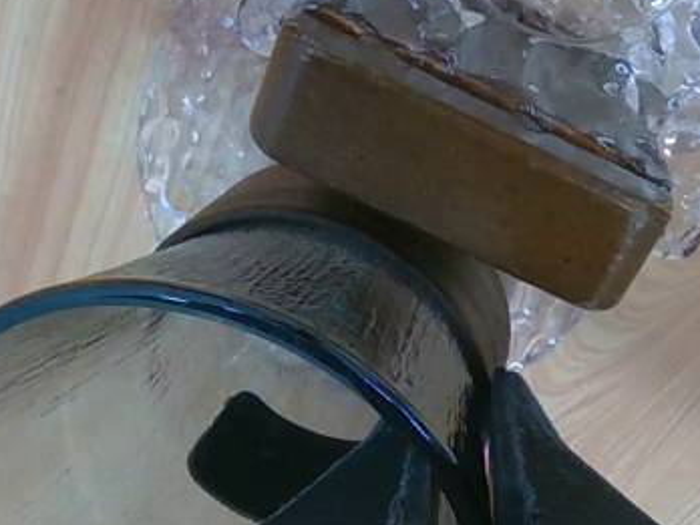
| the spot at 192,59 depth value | 21.2 centimeters |
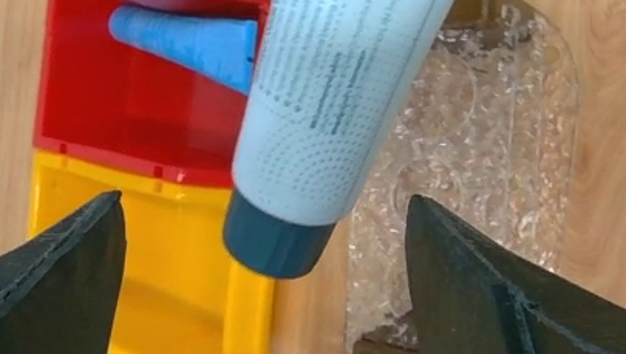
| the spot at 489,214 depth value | 37.4 centimeters |
